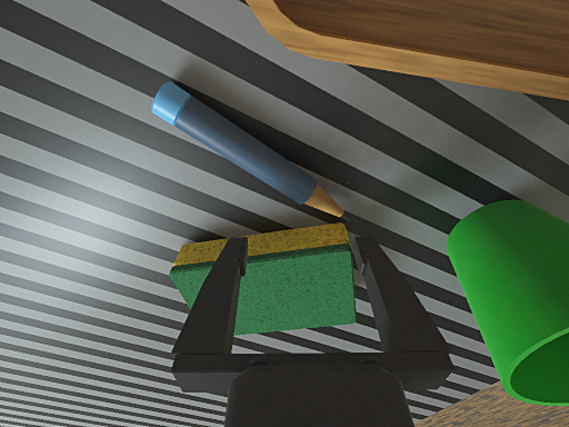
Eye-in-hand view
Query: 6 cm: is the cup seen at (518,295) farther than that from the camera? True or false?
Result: True
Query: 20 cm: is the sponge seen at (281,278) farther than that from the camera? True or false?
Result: False
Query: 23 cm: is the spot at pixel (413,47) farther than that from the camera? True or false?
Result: False
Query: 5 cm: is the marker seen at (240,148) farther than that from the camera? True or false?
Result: True
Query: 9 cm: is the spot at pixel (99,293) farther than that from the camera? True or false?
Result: True
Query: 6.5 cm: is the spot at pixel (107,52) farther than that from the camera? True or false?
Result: True
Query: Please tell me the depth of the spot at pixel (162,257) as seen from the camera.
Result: ~18.8 cm
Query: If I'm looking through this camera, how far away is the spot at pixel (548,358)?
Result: ~14.5 cm
